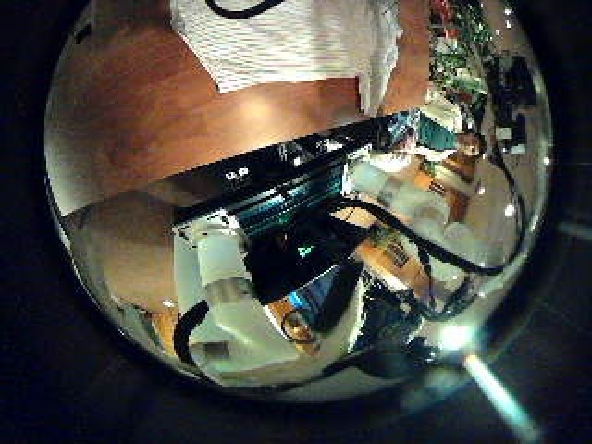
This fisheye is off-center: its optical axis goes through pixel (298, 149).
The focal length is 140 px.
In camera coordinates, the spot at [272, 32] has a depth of 126 mm.
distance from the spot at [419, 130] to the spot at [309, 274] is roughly 1201 mm
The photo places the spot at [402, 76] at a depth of 333 mm.
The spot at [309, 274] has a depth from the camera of 266 mm.
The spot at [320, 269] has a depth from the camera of 274 mm.
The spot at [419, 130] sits 879 mm from the camera.
